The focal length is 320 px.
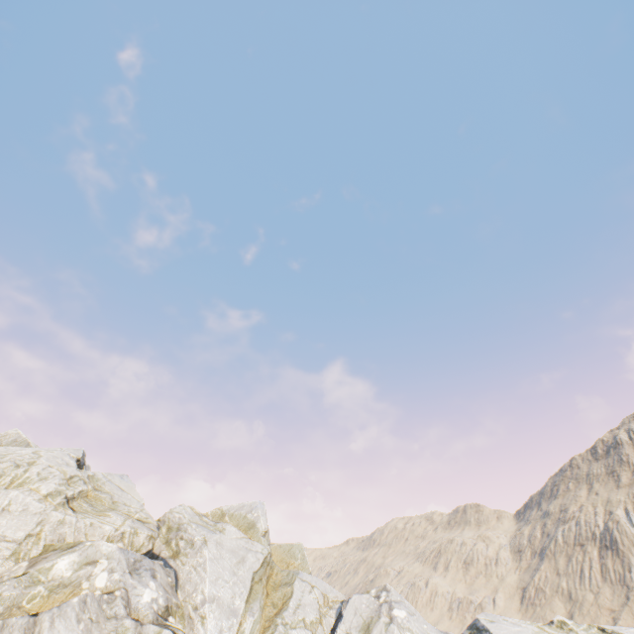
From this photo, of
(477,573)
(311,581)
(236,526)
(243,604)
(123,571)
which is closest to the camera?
(123,571)

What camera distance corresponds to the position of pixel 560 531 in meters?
67.9

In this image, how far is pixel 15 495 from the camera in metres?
15.7

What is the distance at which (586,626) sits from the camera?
2314 centimetres

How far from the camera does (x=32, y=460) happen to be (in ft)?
62.6

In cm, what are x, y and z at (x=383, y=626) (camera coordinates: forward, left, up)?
(1570, -331, -1533)

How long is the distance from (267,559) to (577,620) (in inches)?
2374

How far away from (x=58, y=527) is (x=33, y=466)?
4372 mm

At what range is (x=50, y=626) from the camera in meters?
12.4

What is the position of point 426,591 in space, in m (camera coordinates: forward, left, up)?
(71.94, -24.84, -62.38)

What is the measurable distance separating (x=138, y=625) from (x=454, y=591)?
82762 millimetres

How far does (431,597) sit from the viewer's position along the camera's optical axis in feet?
229

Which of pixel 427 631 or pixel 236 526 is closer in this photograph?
pixel 427 631

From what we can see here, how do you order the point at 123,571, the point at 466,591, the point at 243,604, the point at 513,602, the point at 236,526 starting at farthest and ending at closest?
the point at 466,591
the point at 513,602
the point at 236,526
the point at 243,604
the point at 123,571

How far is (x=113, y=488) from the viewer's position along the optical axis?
21.8 metres

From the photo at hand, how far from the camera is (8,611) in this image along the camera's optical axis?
13031mm

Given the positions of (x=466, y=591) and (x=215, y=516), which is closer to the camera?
(x=215, y=516)

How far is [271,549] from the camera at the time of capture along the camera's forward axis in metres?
25.3

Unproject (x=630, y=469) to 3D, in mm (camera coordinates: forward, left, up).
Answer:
(70375, -69605, -33758)

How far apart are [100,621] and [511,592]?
80905 millimetres

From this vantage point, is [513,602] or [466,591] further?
[466,591]

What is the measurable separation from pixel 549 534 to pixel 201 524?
8675 cm

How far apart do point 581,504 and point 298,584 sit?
8387 cm
